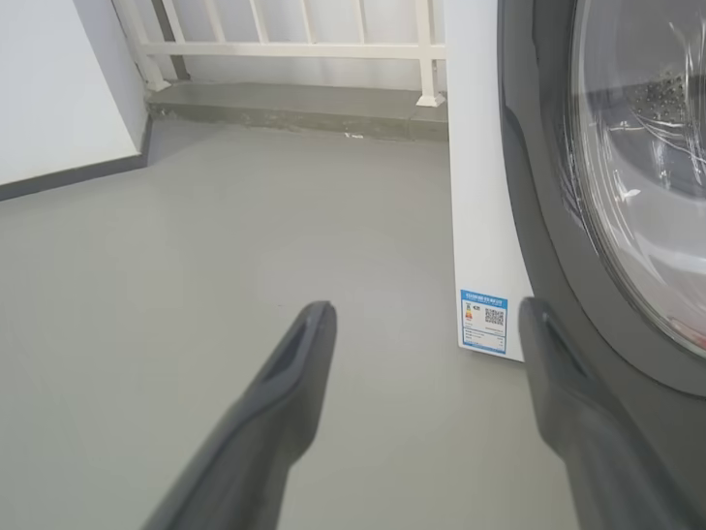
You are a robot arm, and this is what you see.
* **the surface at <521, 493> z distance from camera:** 55.0 cm
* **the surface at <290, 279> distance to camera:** 93.7 cm
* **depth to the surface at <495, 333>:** 69.2 cm
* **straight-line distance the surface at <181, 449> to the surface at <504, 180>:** 55.1 cm
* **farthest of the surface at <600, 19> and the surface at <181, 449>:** the surface at <181, 449>
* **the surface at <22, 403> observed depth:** 80.1 cm
